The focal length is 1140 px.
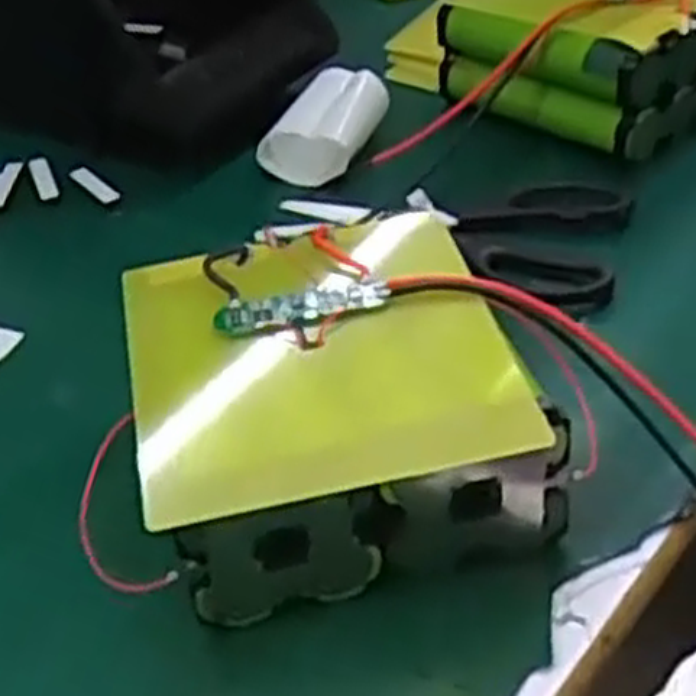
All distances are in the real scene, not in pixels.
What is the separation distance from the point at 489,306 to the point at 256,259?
0.095 metres

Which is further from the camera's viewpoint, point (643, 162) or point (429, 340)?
point (643, 162)

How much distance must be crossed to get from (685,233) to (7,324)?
34.7 cm

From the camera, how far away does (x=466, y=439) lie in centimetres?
37.7

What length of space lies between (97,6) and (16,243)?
0.139m

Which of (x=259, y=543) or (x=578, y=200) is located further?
(x=578, y=200)

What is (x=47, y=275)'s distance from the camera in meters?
0.595

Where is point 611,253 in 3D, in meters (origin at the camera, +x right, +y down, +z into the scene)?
(0.129, -0.047, 0.566)

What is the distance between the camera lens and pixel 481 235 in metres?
0.584

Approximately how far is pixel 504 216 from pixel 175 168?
0.689 ft

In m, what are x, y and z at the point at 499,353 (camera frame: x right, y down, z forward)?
(0.054, 0.002, 0.412)

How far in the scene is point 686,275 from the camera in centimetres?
57.2

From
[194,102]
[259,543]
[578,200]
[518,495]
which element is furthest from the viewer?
[194,102]

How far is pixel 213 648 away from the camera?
400mm

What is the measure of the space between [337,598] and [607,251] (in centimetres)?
24.4

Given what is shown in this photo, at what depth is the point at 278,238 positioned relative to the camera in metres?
0.598

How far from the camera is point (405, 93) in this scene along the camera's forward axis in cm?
74.1

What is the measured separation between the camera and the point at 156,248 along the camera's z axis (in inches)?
24.25

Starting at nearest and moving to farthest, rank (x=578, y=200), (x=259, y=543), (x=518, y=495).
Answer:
(x=259, y=543), (x=518, y=495), (x=578, y=200)

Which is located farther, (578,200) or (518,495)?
(578,200)

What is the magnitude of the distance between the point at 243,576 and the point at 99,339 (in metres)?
0.191

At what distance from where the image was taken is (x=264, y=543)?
0.393 meters

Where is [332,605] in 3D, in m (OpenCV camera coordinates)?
(-0.006, 0.091, 0.413)
